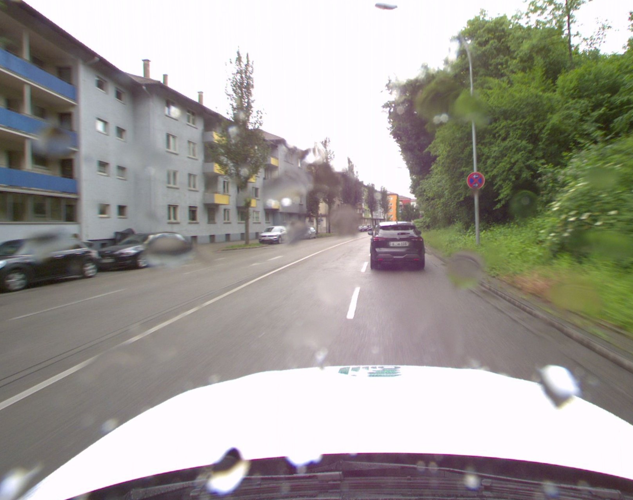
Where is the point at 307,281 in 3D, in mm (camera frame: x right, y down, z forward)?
(-164, 817, 10316)

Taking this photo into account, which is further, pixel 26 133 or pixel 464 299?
pixel 26 133

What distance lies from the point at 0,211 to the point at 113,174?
289 inches

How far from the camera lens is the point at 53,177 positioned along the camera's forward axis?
21.6 m

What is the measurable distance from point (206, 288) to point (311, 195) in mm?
42727

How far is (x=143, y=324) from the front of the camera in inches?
260

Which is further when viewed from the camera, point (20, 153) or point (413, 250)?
point (20, 153)

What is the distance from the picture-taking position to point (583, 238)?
7.63 metres

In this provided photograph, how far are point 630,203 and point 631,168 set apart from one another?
2961 millimetres

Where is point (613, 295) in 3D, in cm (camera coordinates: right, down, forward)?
(421, 65, 494)

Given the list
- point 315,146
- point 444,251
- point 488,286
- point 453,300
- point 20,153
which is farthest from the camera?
point 315,146

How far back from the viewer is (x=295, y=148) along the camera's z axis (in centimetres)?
5432

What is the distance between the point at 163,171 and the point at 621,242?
2937cm

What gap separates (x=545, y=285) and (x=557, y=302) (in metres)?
0.69

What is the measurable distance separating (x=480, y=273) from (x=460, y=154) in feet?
31.5

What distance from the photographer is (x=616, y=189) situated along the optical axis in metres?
7.34

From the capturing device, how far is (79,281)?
42.9 ft

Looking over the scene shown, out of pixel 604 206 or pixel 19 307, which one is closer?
pixel 604 206

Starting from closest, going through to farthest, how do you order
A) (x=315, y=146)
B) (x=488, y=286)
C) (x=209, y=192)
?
(x=488, y=286)
(x=209, y=192)
(x=315, y=146)

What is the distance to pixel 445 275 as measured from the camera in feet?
35.6

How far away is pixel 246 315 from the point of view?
22.3 feet

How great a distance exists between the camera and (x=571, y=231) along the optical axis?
7.98 m

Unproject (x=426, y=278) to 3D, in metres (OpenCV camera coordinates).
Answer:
(3.12, 0.79, 10.42)
